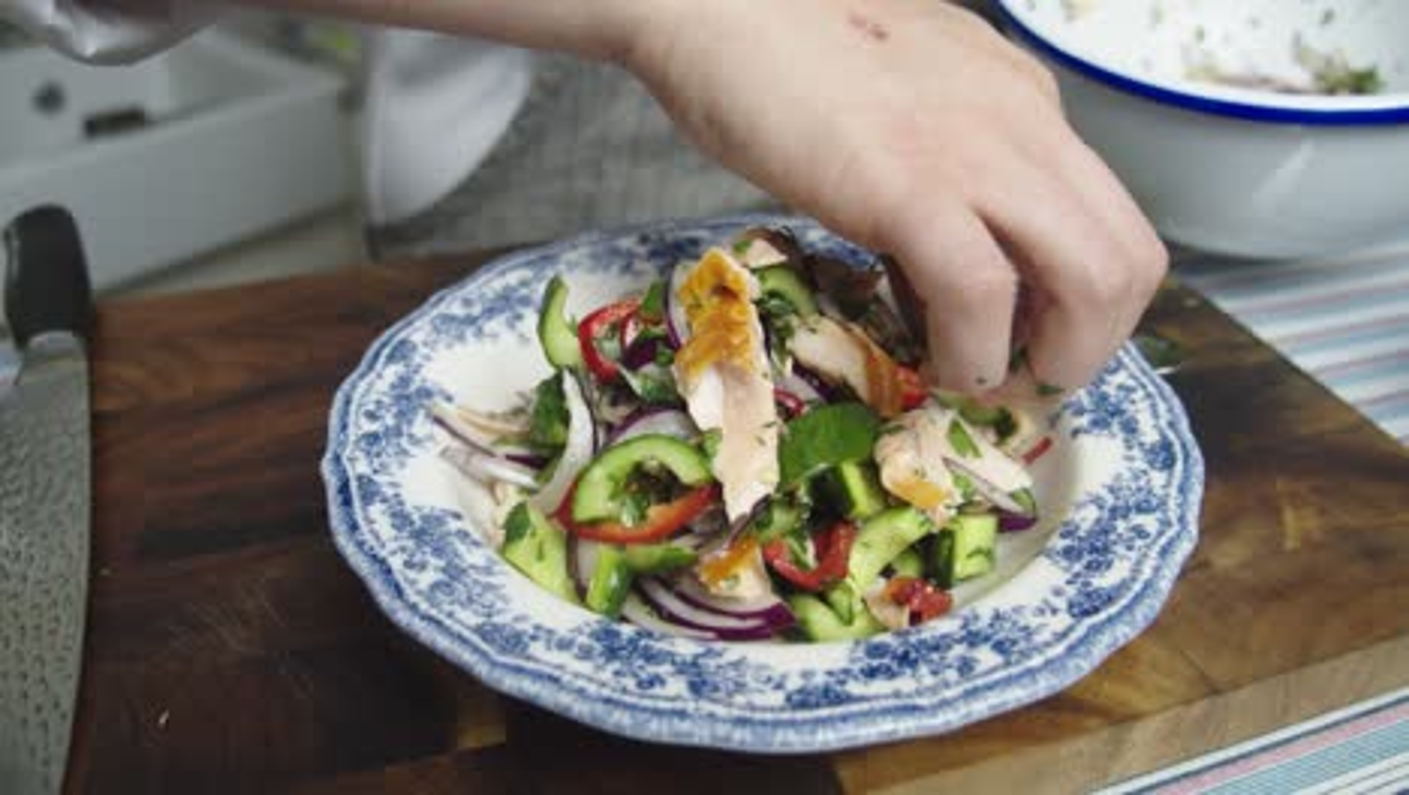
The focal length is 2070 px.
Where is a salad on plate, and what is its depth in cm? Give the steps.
Position in the image: (751, 456)
Edges: (450, 438), (1028, 474)
Apparent size = sqrt((1028 - 450)^2 + (474 - 438)^2) = 579 px
Physical size: about 18.0 cm
Distance = focal length * physical size / apparent size = 2070 * 18.0 / 579 = 64.4 cm
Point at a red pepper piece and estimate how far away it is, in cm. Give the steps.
Position in the image: (826, 558)
Edges: (775, 570), (850, 546)
Apparent size = sqrt((850 - 775)^2 + (570 - 546)^2) = 79 px
Physical size: about 2.4 cm
Distance = focal length * physical size / apparent size = 2070 * 2.4 / 79 = 62.9 cm
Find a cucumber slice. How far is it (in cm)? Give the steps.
Position in the image: (621, 468)
Edges: (573, 498), (696, 450)
Apparent size = sqrt((696 - 573)^2 + (498 - 450)^2) = 132 px
Physical size: about 4.0 cm
Distance = focal length * physical size / apparent size = 2070 * 4.0 / 132 = 62.7 cm
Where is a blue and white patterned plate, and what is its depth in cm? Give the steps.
Position in the image: (715, 682)
Edges: (323, 471), (1160, 603)
Apparent size = sqrt((1160 - 323)^2 + (603 - 471)^2) = 847 px
Physical size: about 24.8 cm
Distance = focal length * physical size / apparent size = 2070 * 24.8 / 847 = 60.6 cm
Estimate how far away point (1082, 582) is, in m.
0.607
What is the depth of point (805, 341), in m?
0.662
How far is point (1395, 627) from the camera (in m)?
0.649
